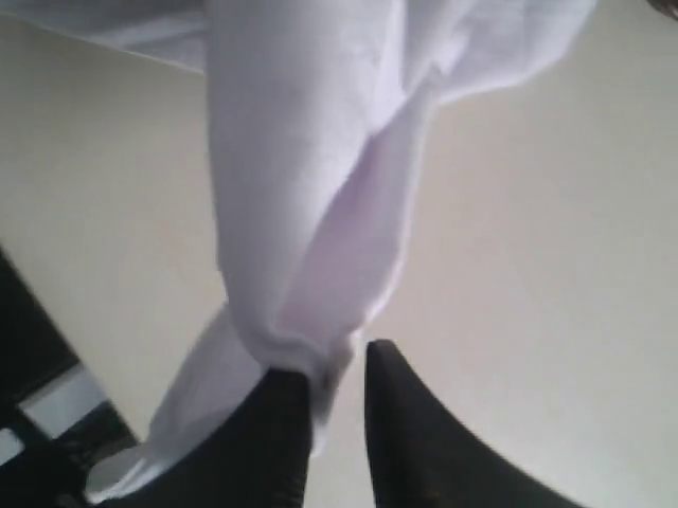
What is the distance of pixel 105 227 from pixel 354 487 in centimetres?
22.9

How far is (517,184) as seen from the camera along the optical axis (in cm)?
34.0

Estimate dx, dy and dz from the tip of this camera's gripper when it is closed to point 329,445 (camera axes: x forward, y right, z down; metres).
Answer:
(0.222, -0.006, 0.105)

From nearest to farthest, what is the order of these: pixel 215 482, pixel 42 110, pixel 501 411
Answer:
pixel 215 482 → pixel 42 110 → pixel 501 411

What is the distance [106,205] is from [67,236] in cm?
2.7

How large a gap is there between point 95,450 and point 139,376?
52mm

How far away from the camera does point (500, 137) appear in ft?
1.093

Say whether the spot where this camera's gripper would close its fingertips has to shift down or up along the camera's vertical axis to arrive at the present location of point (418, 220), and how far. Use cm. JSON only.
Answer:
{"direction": "up", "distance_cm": 4.2}

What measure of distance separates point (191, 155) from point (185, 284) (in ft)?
0.250

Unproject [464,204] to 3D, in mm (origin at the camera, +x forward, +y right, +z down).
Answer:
(334, 82, -18)

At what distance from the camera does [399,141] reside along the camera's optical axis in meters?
0.307

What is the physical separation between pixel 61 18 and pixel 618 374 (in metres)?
0.415

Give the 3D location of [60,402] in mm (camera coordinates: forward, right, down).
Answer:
(308, -161, 99)

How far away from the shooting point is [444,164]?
329 millimetres

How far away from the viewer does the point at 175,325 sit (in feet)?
1.027

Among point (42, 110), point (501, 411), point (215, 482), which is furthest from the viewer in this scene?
point (501, 411)

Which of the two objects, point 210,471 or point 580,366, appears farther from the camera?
point 580,366

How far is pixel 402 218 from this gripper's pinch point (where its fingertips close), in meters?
0.208

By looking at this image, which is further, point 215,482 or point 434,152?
point 434,152

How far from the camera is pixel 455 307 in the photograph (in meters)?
0.343

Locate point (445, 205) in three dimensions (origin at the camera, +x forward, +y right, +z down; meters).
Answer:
(0.332, 0.069, -0.017)

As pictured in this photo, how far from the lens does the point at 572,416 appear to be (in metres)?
0.373

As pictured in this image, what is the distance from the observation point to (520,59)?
316mm

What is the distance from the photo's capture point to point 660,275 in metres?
0.369

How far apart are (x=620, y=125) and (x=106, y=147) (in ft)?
1.050

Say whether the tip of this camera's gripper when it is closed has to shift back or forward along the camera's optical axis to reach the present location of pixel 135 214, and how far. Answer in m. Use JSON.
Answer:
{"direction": "forward", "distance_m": 0.181}

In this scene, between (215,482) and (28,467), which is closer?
(215,482)
